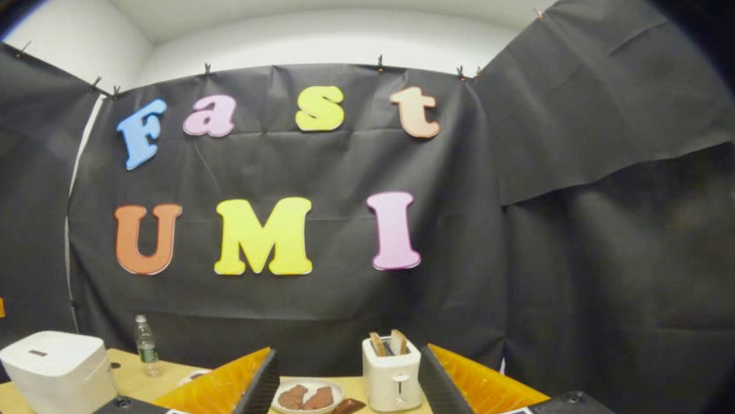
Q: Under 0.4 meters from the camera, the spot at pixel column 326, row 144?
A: nope
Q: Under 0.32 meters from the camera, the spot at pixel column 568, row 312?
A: nope
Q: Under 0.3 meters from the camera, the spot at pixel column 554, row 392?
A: nope
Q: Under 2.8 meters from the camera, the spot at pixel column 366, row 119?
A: yep
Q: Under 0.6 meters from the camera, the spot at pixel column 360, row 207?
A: nope
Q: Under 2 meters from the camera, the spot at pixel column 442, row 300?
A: yep
